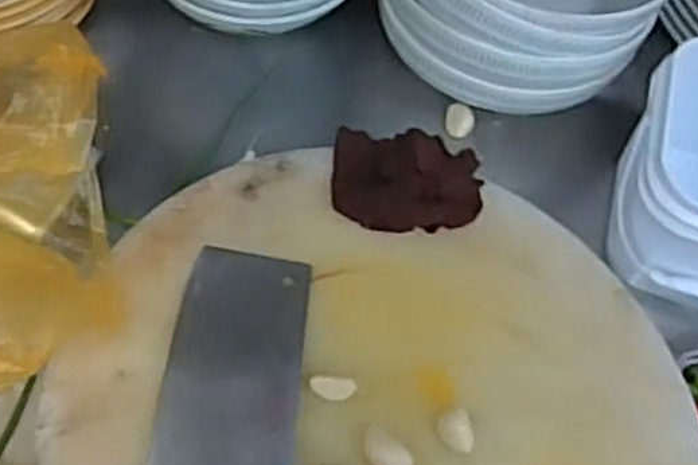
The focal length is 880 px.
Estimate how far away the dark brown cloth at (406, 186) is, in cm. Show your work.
Opposite edges: (330, 183), (483, 183)
Real size: about 11.3 cm
Size in pixels = 483 - 330 = 153 px
Distance from the camera = focal length * real size / size in pixels = 880 * 11.3 / 153 = 65.0 cm
